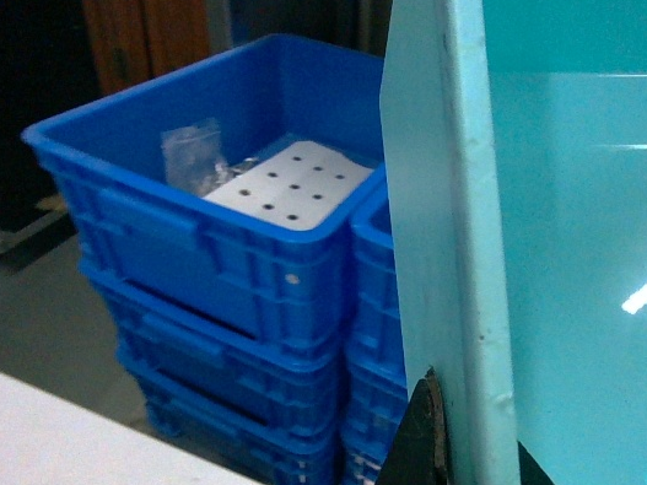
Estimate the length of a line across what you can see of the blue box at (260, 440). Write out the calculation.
Actual size ≈ 28.7 cm
Edge pixels: (146, 397), (336, 469)
Size in pixels = √((336 − 146)² + (469 − 397)²) = 203 px
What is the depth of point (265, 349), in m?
0.493
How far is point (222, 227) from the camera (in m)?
0.409
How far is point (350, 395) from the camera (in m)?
0.576
